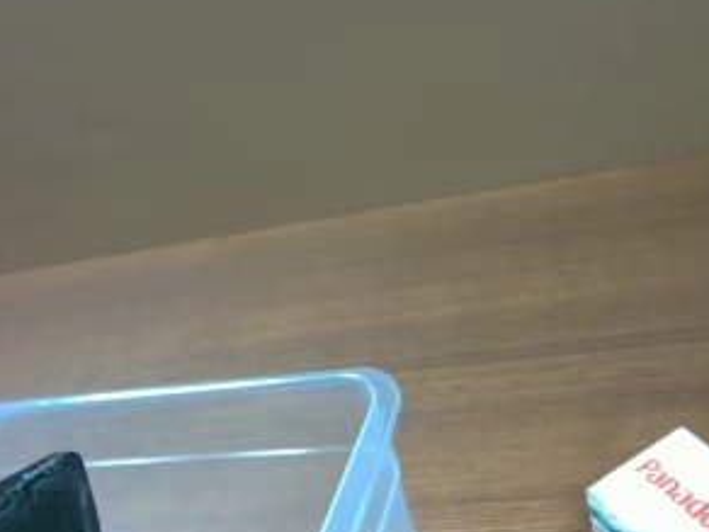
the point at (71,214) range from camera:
29.3 in.
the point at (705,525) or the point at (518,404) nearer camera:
The point at (705,525).
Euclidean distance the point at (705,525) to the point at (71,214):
24.4 in.
